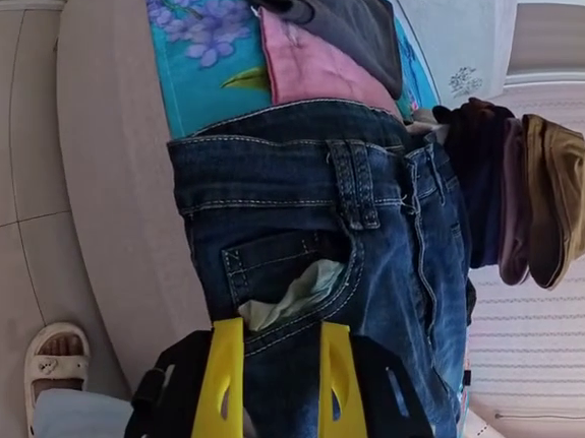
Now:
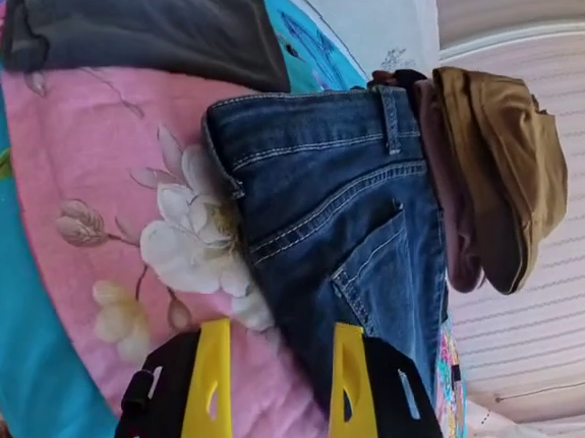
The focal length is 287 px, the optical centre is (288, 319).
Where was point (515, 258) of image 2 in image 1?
[555, 261]
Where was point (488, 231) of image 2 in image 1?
[538, 238]
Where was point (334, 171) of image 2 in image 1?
moved
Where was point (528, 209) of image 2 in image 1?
[569, 228]
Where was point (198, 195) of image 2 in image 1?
hidden
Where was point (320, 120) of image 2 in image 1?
moved
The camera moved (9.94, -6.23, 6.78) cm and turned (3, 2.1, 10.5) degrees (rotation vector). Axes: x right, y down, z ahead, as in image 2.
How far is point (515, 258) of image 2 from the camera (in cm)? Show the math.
Same point in image 1: (555, 261)
Lens distortion: too large to triangulate
Depth by eye ≈ 21.6 cm
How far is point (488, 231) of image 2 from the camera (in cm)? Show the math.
Same point in image 1: (538, 238)
Lens distortion: too large to triangulate
Depth by eye ≈ 23.3 cm
